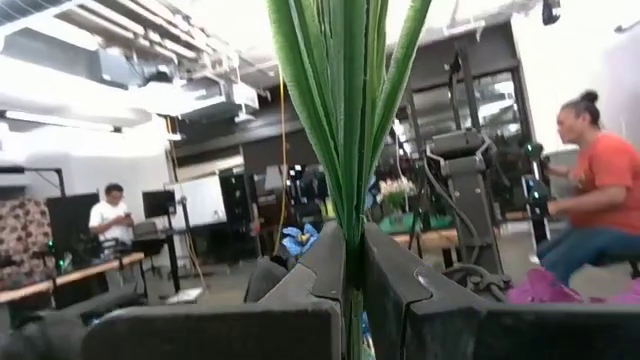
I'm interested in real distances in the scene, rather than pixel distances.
> How far does the spot at (266,279) sit from the spot at (61,297)? Round it. Don't use digits.
twelve feet
> Out of the spot at (266,279) and the spot at (24,306), which one is the farther away?
the spot at (24,306)
> What distance is the spot at (595,256) from the camera at? Round it. Don't use digits.
six feet
> What's the camera's distance to the spot at (17,44)? Round it. Don't use digits.
eight feet
> Would you say the spot at (323,280) sits under 0.4 feet away from the camera? Yes or no?
yes
> depth of the spot at (61,297)
Round it. Don't use digits.
nine feet
> For the log: distance between the spot at (323,280) and the spot at (17,44)? Round it. Don't use digits.
twelve feet
> Now find how far the spot at (24,306) is from the spot at (595,256). Round it. Don't use digits.
thirteen feet
